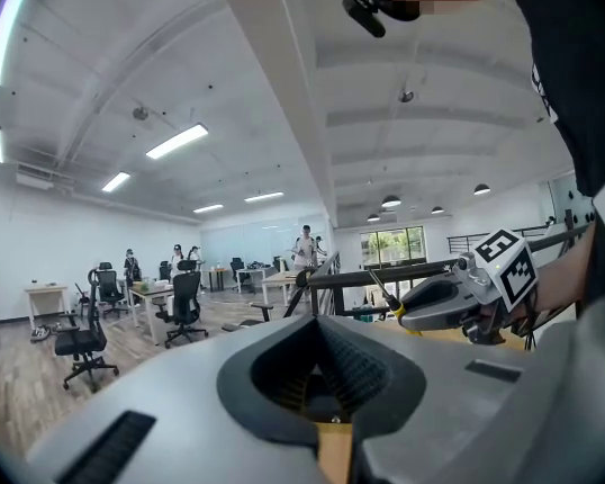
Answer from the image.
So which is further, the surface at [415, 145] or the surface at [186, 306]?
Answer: The surface at [415, 145]
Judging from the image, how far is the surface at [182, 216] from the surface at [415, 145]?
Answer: 7.68 m
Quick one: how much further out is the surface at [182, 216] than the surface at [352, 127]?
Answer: 2.22 m
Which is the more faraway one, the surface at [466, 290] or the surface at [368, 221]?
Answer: The surface at [368, 221]
